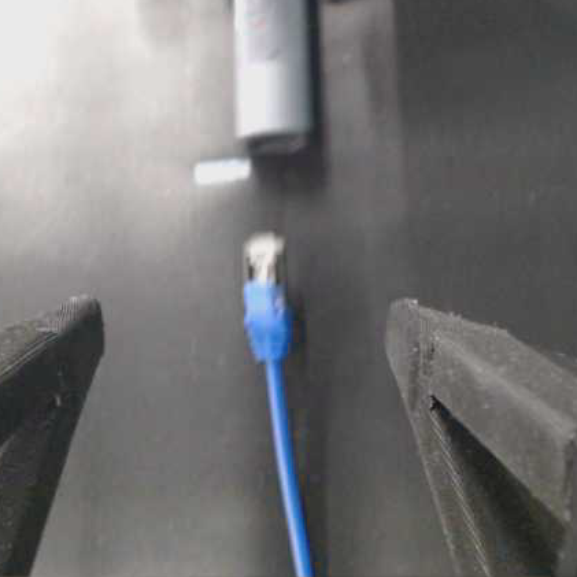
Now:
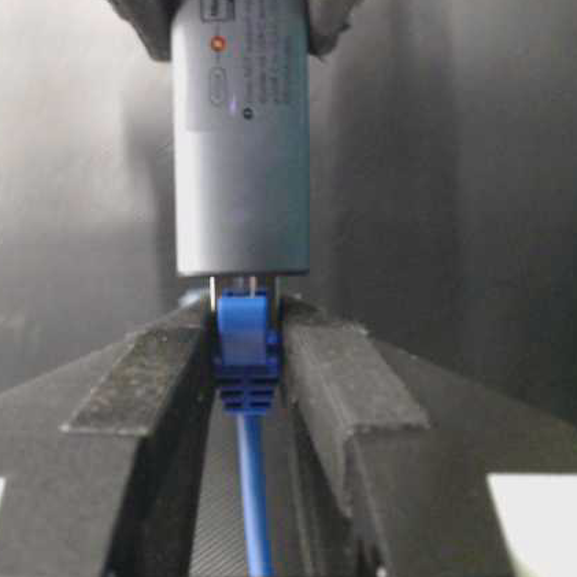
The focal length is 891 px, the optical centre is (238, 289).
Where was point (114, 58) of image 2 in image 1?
[101, 10]
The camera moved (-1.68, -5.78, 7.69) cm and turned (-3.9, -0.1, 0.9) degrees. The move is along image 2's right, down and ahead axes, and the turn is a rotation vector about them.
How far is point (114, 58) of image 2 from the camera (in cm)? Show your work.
Same point in image 1: (101, 10)
Lens distortion: small
With the camera's turn undone = (101, 10) rotated by (3.9, 0.1, -0.9) degrees = (94, -56)
Parallax in y = -56 − 58 = -114 px
Pixels from centre = -56 − 289 = -345 px
Depth = (focal length × move down − pixels from centre × move ahead) / parallax = (891 × (-5.78) − (-345) × 7.69) / (-114) = (-5149.98 − (-2653.05)) / (-114) = -2496.93 / (-114) = 21.9 cm
